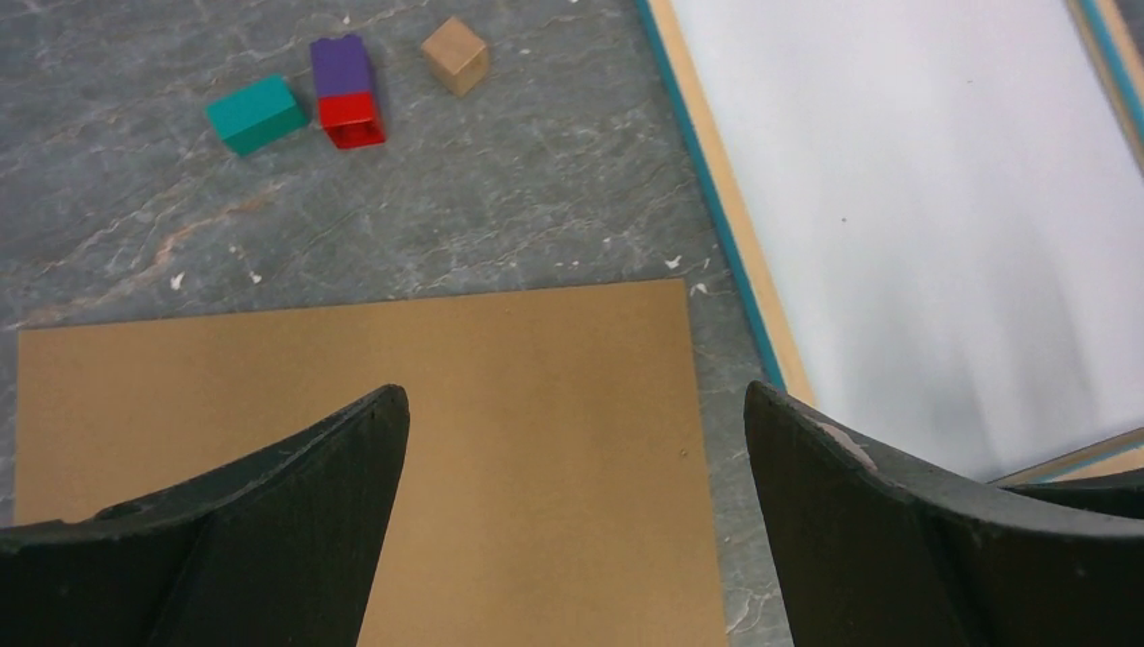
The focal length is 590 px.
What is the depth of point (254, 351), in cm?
35.5
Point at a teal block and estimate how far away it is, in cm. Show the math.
Position in the image: (255, 115)
Opposite edges: (218, 133), (293, 98)
Size in the image = sqrt((293 - 218)**2 + (133 - 98)**2) = 83 px
Real size ~ 4.9 cm
Distance from the camera = focal length * real size / size in the image = 590 * 4.9 / 83 = 34.8 cm
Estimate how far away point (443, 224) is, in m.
0.379
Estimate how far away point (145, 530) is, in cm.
6.3
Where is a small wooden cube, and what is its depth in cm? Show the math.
Position in the image: (455, 50)
Opposite edges: (437, 76), (477, 36)
Size in the image = sqrt((477 - 437)**2 + (76 - 36)**2) = 57 px
Real size ~ 3.6 cm
Distance from the camera = focal length * real size / size in the image = 590 * 3.6 / 57 = 37.3 cm
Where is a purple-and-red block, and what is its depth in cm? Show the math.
Position in the image: (339, 57)
Opposite edges: (336, 40), (356, 147)
Size in the image = sqrt((356 - 336)**2 + (147 - 40)**2) = 109 px
Real size ~ 6.4 cm
Distance from the camera = focal length * real size / size in the image = 590 * 6.4 / 109 = 34.6 cm
